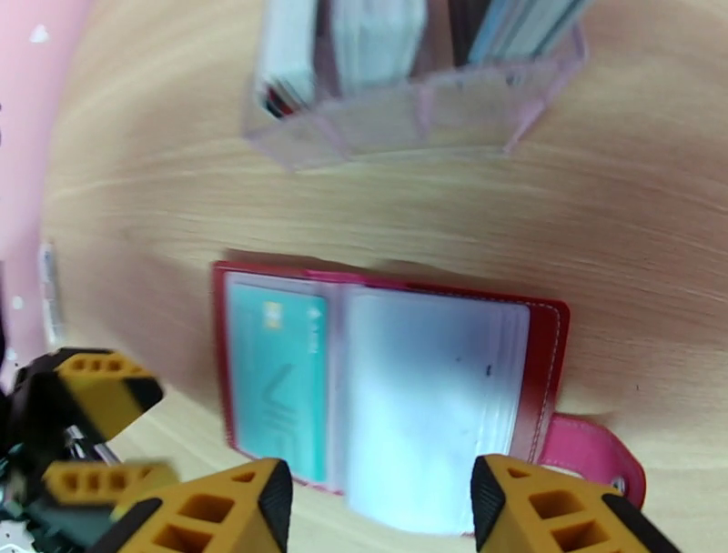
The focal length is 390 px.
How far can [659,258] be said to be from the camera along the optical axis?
98mm

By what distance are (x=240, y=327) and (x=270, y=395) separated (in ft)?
0.11

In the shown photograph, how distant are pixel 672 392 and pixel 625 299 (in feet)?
0.13

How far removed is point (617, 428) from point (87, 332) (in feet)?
1.36

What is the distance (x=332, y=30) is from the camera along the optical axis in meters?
0.07

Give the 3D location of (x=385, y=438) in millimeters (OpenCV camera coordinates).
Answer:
(4, 59, 139)

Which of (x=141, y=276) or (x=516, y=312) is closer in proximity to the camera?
(x=516, y=312)

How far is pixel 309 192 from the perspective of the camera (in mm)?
154

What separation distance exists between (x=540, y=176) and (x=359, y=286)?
7.5cm

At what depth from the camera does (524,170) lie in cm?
11.6

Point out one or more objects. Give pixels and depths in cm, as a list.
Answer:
- teal-blue card (278, 381): 16.0 cm
- card holder (549, 363): 11.5 cm

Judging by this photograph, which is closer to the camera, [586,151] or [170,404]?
[586,151]

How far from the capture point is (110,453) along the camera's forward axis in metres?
0.31

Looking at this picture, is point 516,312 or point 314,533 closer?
point 516,312

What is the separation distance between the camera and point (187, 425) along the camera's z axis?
0.709 feet

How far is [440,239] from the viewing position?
13.2 centimetres

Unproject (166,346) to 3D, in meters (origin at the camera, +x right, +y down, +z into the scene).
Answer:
(-0.133, 0.038, 0.215)

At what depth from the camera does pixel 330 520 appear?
169 millimetres
